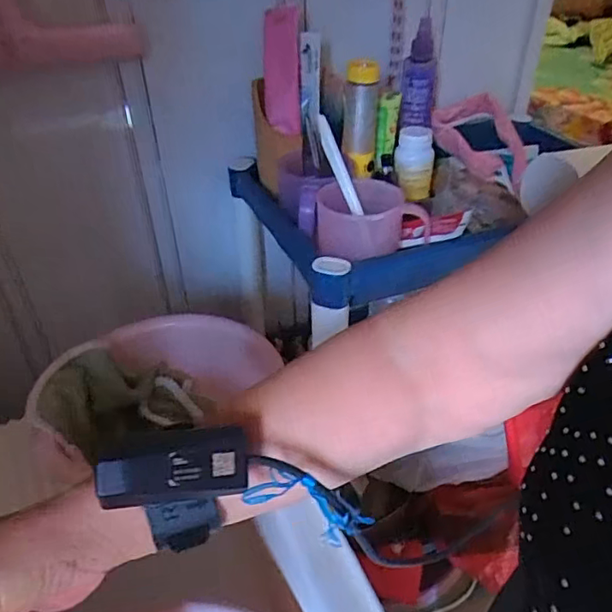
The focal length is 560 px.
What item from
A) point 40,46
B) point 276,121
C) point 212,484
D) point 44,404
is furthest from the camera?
point 276,121

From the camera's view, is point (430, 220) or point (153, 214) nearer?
point (430, 220)

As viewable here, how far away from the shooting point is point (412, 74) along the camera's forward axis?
739 millimetres

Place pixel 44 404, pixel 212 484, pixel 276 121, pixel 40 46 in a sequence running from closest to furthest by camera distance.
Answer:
pixel 212 484, pixel 44 404, pixel 40 46, pixel 276 121

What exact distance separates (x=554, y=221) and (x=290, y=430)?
169 millimetres

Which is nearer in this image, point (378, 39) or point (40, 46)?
point (40, 46)

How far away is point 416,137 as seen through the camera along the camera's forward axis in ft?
2.299

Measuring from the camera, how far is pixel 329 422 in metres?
0.305

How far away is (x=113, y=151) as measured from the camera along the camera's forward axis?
77.1 centimetres

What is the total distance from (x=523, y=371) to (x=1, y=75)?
0.583 m

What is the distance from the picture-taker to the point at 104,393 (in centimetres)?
53.2

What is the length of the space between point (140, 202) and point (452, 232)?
1.666 feet

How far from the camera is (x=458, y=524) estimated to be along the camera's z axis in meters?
0.907

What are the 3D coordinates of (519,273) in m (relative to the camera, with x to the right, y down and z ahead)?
(0.102, -0.015, 0.266)

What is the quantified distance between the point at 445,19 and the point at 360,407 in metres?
0.705

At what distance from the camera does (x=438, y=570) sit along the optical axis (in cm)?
99.2

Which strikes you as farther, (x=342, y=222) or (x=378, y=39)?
(x=378, y=39)

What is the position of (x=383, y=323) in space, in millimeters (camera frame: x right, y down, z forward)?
(45, 11, 321)

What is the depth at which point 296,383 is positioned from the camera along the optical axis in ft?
1.024

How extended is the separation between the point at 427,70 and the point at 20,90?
48.3cm

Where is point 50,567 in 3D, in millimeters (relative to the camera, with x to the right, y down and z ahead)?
(-126, 130, 271)

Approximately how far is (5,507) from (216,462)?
39.3 centimetres

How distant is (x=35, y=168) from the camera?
2.395ft
